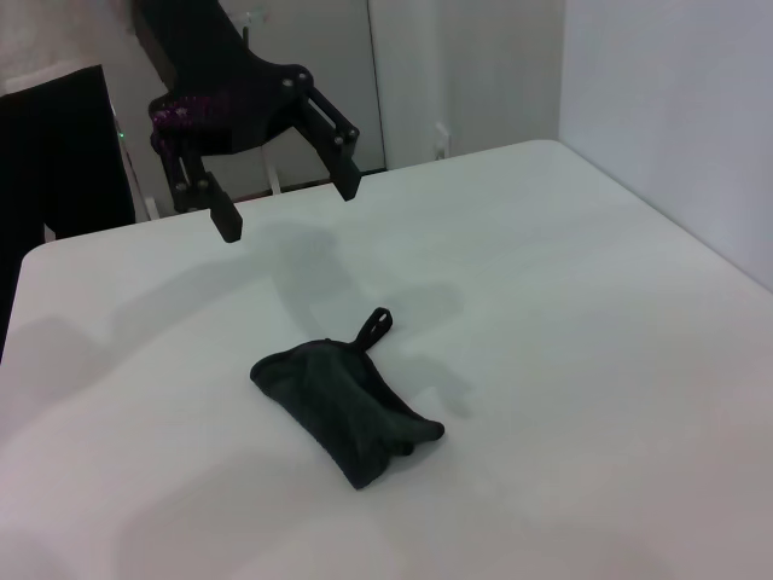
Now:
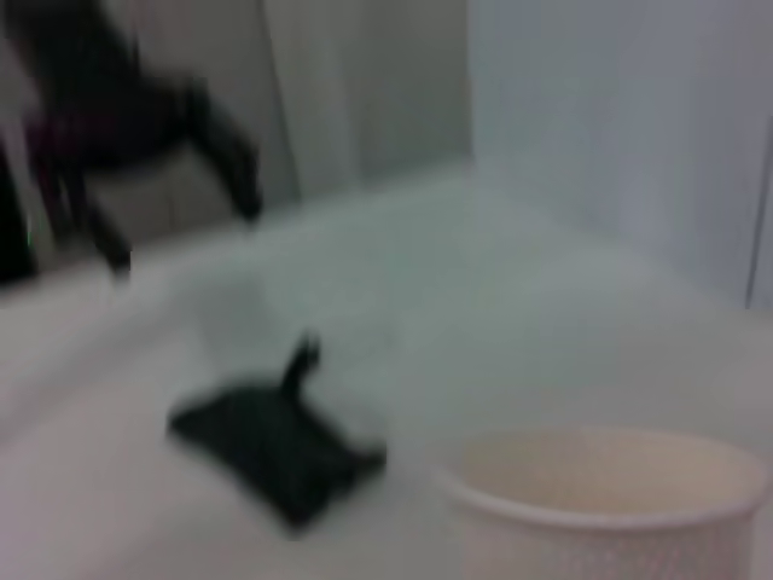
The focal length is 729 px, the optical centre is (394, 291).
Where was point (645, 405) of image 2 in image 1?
[680, 441]
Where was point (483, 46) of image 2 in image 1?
[572, 50]
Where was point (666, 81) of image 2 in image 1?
[746, 119]
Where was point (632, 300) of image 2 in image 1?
[685, 331]
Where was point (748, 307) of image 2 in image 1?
out of view
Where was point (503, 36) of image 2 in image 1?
[592, 44]
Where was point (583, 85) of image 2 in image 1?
[666, 106]
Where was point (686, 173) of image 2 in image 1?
[756, 210]
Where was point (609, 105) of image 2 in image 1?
[688, 131]
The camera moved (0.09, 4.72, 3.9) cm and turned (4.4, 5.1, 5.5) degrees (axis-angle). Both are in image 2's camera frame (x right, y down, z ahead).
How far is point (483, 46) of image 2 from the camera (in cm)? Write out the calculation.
Match in image 1: (572, 50)
Lens distortion: small
With the camera's turn undone = (572, 50) rotated by (-4.4, -5.1, -5.5) degrees = (481, 102)
Disparity in y = 102 - 46 = 56 px
Pixels from centre = 102 - 291 = -189 px
Depth = (focal length * move down - pixels from centre * move ahead) / disparity = (729 * 4.72 - (-189) * 3.9) / 56 = (3440.88 - (-737.1)) / 56 = 4177.98 / 56 = 74.6 cm
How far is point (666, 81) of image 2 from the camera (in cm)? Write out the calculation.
Match in image 1: (746, 119)
Lens distortion: small
With the camera's turn undone = (746, 119) rotated by (-4.4, -5.1, -5.5) degrees = (650, 154)
Disparity in y = 154 - 81 = 73 px
Pixels from centre = 154 - 291 = -137 px
Depth = (focal length * move down - pixels from centre * move ahead) / disparity = (729 * 4.72 - (-137) * 3.9) / 73 = (3440.88 - (-534.3)) / 73 = 3975.18 / 73 = 54.5 cm
